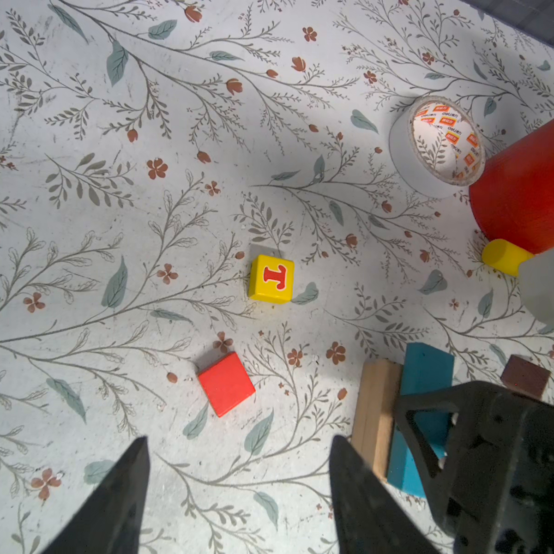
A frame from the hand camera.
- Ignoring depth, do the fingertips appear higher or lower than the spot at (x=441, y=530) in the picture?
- higher
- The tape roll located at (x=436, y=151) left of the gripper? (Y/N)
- N
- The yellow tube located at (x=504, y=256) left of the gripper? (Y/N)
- N
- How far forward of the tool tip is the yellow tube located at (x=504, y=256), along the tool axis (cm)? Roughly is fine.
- 20 centimetres
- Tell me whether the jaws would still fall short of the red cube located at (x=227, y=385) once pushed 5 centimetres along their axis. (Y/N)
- Y
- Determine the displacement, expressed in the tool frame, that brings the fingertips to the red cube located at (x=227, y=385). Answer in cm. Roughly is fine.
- 1 centimetre left, 7 centimetres down, 10 centimetres forward
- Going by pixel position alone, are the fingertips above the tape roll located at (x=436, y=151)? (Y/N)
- N
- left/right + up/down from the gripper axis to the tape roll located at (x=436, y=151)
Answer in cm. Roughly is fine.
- 21 centimetres right, 5 centimetres up
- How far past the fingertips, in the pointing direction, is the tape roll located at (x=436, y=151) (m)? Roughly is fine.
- 0.28 metres
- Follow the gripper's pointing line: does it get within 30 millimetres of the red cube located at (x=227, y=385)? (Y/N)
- N
